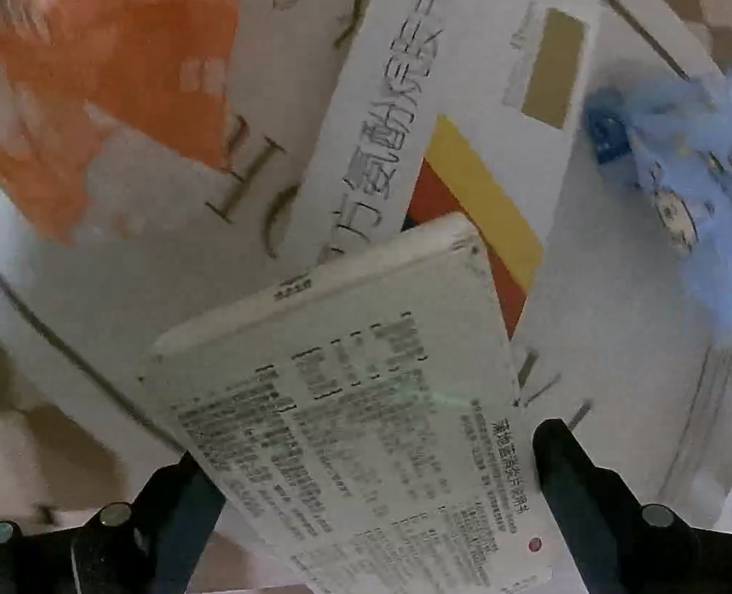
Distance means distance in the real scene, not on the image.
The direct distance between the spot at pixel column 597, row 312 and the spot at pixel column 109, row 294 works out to 150mm.
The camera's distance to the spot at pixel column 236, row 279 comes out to 122mm.
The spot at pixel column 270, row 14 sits 110mm from the camera.
